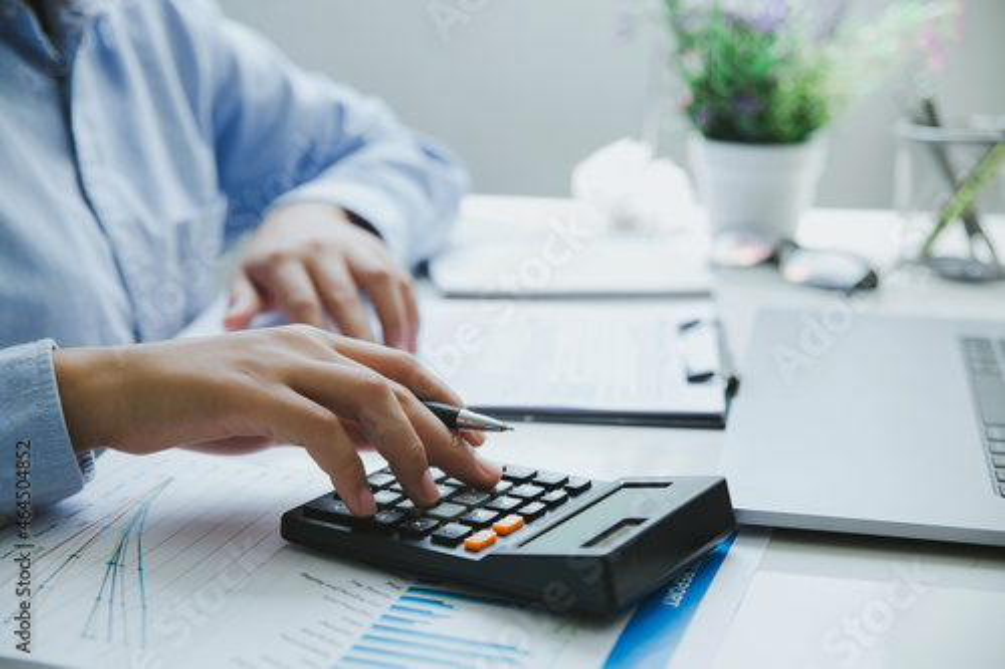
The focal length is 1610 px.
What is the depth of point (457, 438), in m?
0.81
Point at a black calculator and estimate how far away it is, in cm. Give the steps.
Position in the image: (531, 535)
Edges: (282, 531), (728, 535)
Size in the image = sqrt((728 - 282)^2 + (535 - 531)^2) = 446 px
True size: about 21.1 cm
Depth = focal length * true size / size in the image = 1610 * 21.1 / 446 = 76.2 cm
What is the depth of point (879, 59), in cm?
123.5
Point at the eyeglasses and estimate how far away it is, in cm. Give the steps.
Position in the image: (792, 260)
Edges: (712, 240), (877, 280)
Size in the image = sqrt((877 - 712)^2 + (280 - 240)^2) = 170 px
True size: about 12.4 cm
Depth = focal length * true size / size in the image = 1610 * 12.4 / 170 = 117.4 cm
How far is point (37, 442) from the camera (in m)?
0.80
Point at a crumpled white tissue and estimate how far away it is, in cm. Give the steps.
Position in the image: (636, 189)
Edges: (577, 165), (702, 217)
Size in the image = sqrt((702 - 577)^2 + (217 - 165)^2) = 135 px
True size: about 11.0 cm
Depth = focal length * true size / size in the image = 1610 * 11.0 / 135 = 131.2 cm
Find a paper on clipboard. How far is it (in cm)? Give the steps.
Position in the image: (579, 360)
Edges: (423, 344), (728, 376)
Size in the image = sqrt((728 - 423)^2 + (376 - 344)^2) = 307 px
True size: about 18.7 cm
Depth = focal length * true size / size in the image = 1610 * 18.7 / 307 = 98.1 cm
